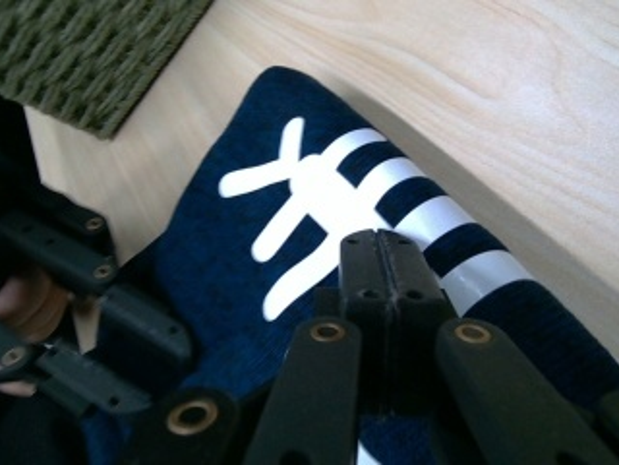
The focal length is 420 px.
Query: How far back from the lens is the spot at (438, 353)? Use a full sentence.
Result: Looking through the camera, the spot at (438, 353) is about 6.7cm away.
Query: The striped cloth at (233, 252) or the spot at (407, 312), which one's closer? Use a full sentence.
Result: Of the spot at (407, 312) and the striped cloth at (233, 252), the shallower in depth is the spot at (407, 312).
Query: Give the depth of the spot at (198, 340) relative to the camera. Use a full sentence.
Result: The depth of the spot at (198, 340) is 15.7cm.
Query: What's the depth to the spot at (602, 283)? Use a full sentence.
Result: Measured from the camera, the spot at (602, 283) is 10.4cm away.
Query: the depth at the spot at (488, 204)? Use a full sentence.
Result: The z-distance from the camera to the spot at (488, 204) is 12.8cm.
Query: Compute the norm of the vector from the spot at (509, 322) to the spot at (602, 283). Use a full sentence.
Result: The actual distance between the spot at (509, 322) and the spot at (602, 283) is close to 4.0cm.
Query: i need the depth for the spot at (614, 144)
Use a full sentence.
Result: The z-distance from the camera to the spot at (614, 144) is 11.1cm.
